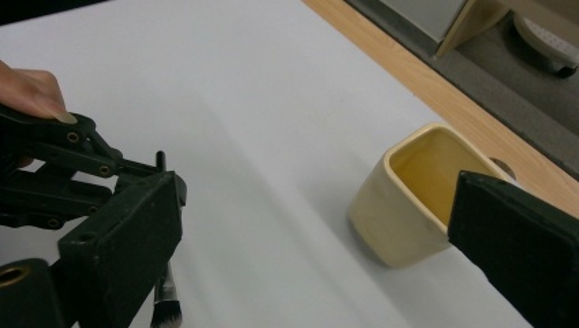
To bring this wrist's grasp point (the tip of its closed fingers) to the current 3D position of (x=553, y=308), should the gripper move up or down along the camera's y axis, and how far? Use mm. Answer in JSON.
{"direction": "down", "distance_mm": 23}

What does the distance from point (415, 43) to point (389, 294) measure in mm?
1511

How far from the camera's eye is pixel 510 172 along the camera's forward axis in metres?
0.39

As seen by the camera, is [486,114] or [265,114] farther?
[486,114]

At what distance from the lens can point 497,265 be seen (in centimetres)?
7.4

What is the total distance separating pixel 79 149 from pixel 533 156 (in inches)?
20.22

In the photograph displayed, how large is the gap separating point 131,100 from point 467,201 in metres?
0.38

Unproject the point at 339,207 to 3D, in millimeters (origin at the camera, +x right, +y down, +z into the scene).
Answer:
(54, 46, 318)

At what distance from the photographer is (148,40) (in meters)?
0.42

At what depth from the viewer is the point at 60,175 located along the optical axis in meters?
0.17

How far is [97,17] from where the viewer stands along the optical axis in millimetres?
440

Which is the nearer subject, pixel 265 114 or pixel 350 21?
pixel 265 114

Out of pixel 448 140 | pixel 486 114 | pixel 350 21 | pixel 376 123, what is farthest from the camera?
pixel 350 21

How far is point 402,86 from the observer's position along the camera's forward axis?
425 mm

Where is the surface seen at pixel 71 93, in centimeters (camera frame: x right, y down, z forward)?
(-26.6, -8.6, 36.0)

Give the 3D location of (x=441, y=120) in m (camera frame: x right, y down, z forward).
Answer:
(0.205, -0.057, 0.397)

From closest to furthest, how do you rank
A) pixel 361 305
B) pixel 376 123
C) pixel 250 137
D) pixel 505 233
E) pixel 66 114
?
pixel 505 233
pixel 66 114
pixel 361 305
pixel 250 137
pixel 376 123

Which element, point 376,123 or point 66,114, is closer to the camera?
point 66,114

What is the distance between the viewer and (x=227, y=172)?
32.6 cm

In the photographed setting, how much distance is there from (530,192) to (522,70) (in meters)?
1.48

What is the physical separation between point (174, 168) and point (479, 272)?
1.096 ft

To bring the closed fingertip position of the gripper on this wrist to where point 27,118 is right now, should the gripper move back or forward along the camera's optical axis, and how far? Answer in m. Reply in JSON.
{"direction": "forward", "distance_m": 0.032}

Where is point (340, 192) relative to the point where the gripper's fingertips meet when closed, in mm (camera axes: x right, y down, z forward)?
(48, 25, 215)

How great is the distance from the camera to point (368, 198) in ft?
0.83

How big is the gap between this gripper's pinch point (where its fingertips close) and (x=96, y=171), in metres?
0.12

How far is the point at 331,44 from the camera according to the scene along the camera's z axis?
1.511 feet
